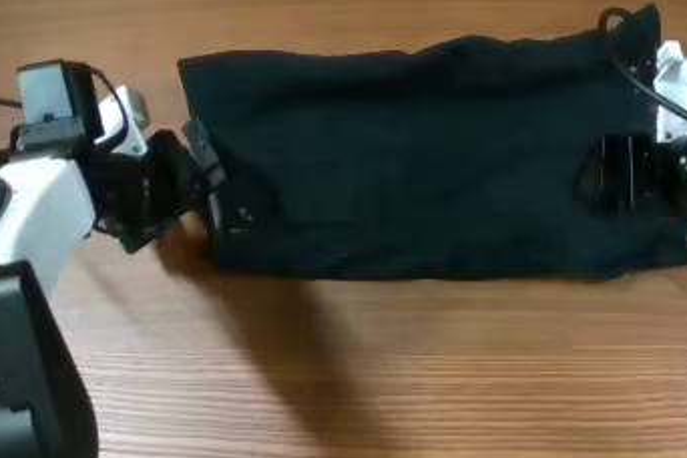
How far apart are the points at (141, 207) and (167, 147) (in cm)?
6.5
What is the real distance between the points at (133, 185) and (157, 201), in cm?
3.8
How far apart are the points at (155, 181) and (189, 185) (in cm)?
3.0
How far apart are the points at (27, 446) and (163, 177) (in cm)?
39.2
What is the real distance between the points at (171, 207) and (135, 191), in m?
0.052
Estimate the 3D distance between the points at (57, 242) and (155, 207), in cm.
23.0
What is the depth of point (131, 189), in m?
0.782
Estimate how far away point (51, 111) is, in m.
0.721
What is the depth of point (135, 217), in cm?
81.0
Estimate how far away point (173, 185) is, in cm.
83.0
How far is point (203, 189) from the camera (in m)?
0.830
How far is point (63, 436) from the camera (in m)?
0.481
